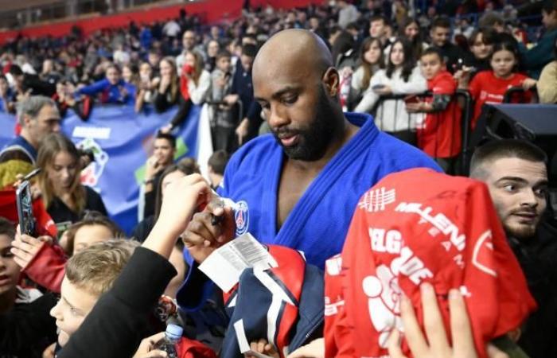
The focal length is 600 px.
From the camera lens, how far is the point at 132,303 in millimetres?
1192

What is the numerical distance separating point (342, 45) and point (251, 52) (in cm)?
98

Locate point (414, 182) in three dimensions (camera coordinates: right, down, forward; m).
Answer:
(0.24, 0.01, 1.05)

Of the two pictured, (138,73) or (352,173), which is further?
(138,73)

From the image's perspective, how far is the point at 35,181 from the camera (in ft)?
11.4

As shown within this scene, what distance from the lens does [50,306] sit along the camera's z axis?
2.14 metres

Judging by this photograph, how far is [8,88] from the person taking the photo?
7820 millimetres

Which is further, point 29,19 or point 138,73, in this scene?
point 29,19

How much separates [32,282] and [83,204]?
0.87 m

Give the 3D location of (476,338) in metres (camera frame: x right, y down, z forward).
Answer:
(0.32, 0.26, 0.97)

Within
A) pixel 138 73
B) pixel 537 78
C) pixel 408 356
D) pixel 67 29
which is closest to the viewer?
pixel 408 356

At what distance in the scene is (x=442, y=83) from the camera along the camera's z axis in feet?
15.2

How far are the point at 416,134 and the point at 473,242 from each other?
12.7ft

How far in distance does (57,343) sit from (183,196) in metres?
0.93

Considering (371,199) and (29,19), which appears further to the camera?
(29,19)

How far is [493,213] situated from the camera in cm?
100

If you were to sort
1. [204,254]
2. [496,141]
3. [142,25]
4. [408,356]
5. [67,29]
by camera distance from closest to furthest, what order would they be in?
[408,356]
[204,254]
[496,141]
[142,25]
[67,29]

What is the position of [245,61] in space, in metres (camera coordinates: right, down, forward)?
(-0.35, -1.25, 6.39)

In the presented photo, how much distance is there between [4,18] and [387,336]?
3280cm

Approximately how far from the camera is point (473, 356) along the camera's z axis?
0.97m

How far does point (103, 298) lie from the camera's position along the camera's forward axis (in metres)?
1.21

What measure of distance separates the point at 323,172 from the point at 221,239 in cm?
36

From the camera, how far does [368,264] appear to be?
3.39ft
